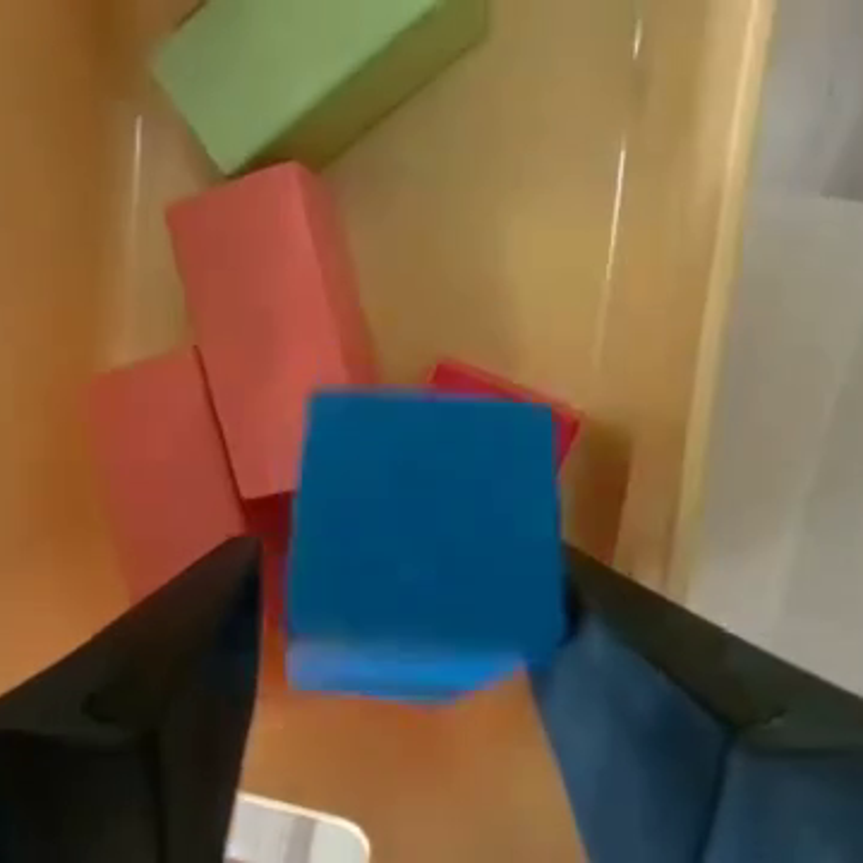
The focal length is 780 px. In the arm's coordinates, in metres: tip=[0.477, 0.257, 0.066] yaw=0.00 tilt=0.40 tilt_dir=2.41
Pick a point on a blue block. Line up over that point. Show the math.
Blue block: at (425, 552)
Where the gripper would land: (398, 573)
Offset right in the image ≈ 0.008 m
Offset up in the image ≈ 0.009 m
Image right, in the arm's axes = (cos(yaw), sin(yaw)) = (cos(0.00), sin(0.00)) = (1.000, 0.000)
Image up, in the arm's axes = (-sin(yaw), cos(yaw)) = (0.000, 1.000)
Move = offset right × image right + offset up × image up = 0.008 × (1.000, 0.000) + 0.009 × (0.000, 1.000) = (0.008, 0.009) m
Target = tip + move = (0.477, 0.257) + (0.008, 0.009) = (0.485, 0.266) m
Length of the move = √(0.008² + 0.009²) = 0.012 m
Lined up already (within 0.02 m)? 0.012 < 0.02, so yes
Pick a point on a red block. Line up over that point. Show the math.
Red block: at (169, 490)
Where the gripper would land: (398, 573)
Offset right in the image ≈ -0.055 m
Offset up in the image ≈ 0.004 m
Image right, in the arm's axes = (cos(yaw), sin(yaw)) = (cos(0.00), sin(0.00)) = (1.000, 0.000)
Image up, in the arm's axes = (-sin(yaw), cos(yaw)) = (0.000, 1.000)
Move = offset right × image right + offset up × image up = -0.055 × (1.000, 0.000) + 0.004 × (0.000, 1.000) = (-0.055, 0.004) m
Target = tip + move = (0.477, 0.257) + (-0.055, 0.004) = (0.422, 0.261) m
Length of the move = √((-0.055)² + 0.004²) = 0.055 m
Lined up already (within 0.02 m)? 0.055 ≥ 0.02, so no
